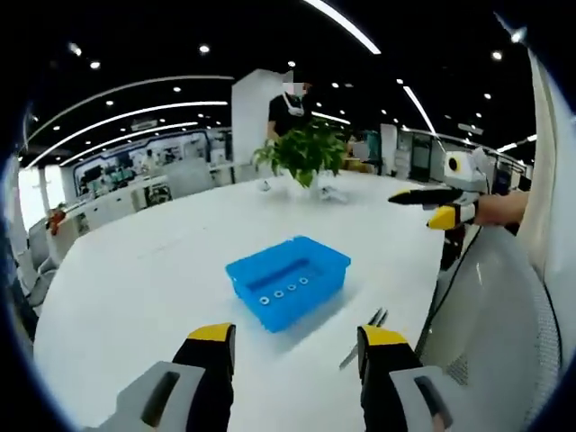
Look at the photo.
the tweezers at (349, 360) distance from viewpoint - 18.9 cm
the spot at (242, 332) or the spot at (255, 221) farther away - The spot at (255, 221)
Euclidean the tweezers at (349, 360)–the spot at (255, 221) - 47.4 cm
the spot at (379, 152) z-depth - 161.2 cm
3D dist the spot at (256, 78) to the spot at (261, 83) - 14.3 cm
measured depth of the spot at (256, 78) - 227.3 cm
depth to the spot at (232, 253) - 41.2 cm
